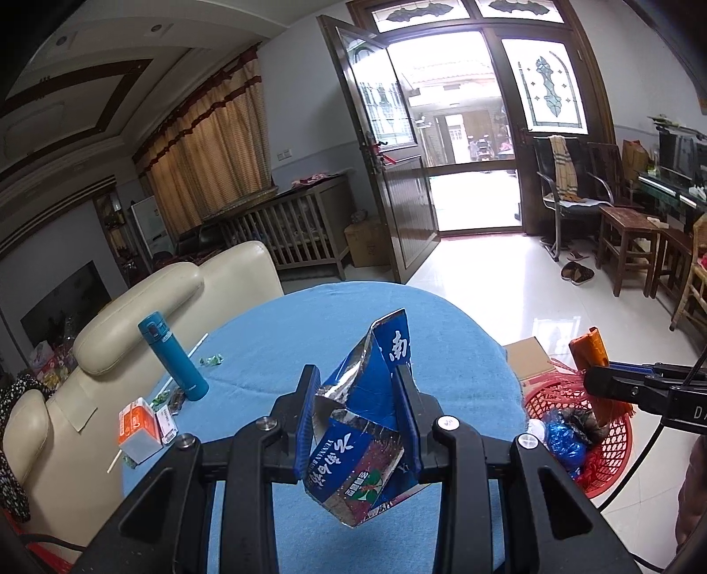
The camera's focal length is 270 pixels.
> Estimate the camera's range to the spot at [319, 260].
Approximately 236.6cm.
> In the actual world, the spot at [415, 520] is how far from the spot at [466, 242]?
Approximately 252.9cm.
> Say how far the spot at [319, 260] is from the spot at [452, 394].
Approximately 209.0cm.
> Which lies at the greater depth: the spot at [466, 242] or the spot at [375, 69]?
The spot at [466, 242].
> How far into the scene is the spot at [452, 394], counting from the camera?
Approximately 39.1cm.
